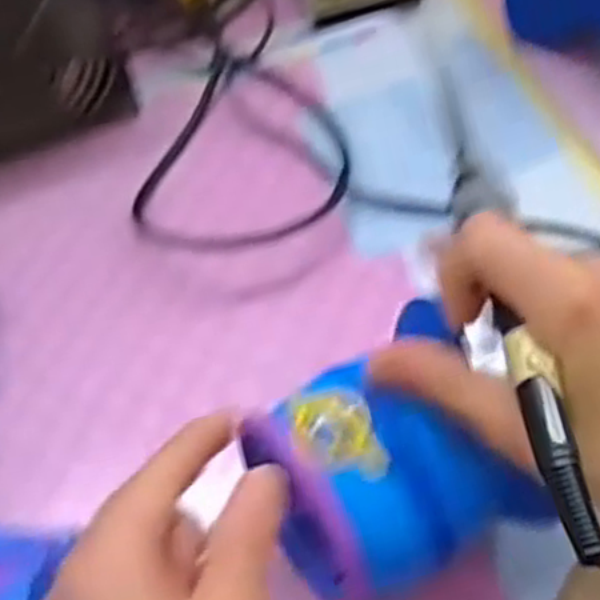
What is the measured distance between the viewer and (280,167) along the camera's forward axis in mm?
491

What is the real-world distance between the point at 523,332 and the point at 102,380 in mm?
216

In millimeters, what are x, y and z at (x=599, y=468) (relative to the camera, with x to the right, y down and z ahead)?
(92, 52, 291)

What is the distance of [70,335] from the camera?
455mm

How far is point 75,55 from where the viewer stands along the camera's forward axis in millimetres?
496

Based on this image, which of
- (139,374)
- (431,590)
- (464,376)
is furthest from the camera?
(139,374)

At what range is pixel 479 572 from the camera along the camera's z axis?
36.5 centimetres

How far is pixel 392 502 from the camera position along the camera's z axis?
1.082 feet

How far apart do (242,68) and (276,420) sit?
0.262 m

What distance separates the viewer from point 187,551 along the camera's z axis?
30.9cm

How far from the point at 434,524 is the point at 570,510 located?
0.075 metres

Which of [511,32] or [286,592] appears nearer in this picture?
[286,592]

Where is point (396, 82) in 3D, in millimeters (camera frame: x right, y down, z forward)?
(54, -121, 523)

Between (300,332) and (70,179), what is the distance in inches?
6.47

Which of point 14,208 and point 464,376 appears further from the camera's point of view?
point 14,208

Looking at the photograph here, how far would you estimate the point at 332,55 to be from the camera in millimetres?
540

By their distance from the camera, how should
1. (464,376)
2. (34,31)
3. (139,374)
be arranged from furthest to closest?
(34,31), (139,374), (464,376)

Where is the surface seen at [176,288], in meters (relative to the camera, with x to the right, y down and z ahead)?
(-0.059, -0.006, 0.459)

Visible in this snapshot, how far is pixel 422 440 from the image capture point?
33.3 centimetres

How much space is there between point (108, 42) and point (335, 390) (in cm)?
26.8

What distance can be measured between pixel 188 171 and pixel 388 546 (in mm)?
242

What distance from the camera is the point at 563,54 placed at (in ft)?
1.693

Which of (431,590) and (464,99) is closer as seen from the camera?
(431,590)
